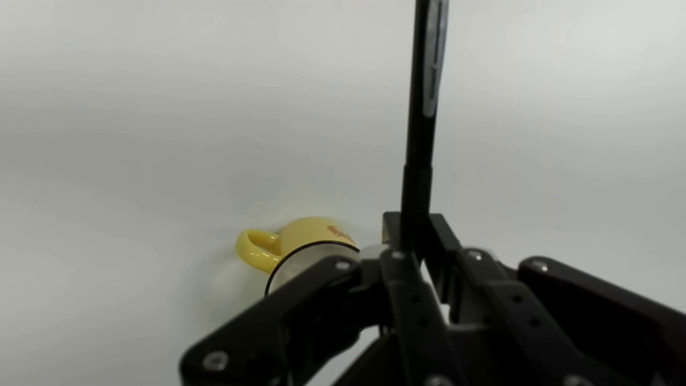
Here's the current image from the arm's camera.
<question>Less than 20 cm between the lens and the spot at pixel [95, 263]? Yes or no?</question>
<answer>no</answer>
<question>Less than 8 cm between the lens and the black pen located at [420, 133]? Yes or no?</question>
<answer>no</answer>
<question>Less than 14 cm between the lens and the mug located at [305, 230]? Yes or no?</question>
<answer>no</answer>
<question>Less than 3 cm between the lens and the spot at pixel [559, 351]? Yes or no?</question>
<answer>no</answer>
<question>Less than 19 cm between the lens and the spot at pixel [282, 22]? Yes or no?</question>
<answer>no</answer>
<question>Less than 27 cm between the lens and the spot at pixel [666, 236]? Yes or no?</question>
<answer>no</answer>
